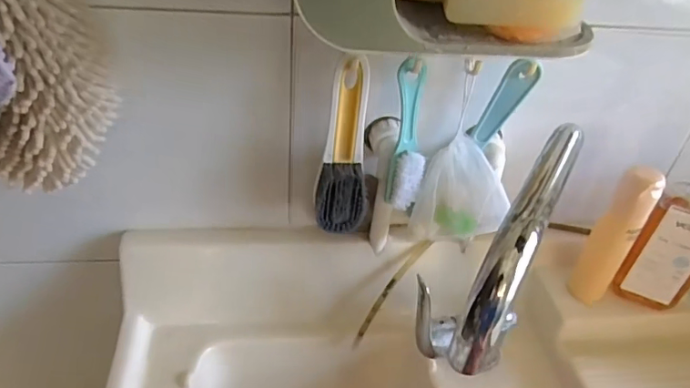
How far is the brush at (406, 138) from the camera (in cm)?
48.9
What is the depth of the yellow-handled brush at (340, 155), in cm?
48.9
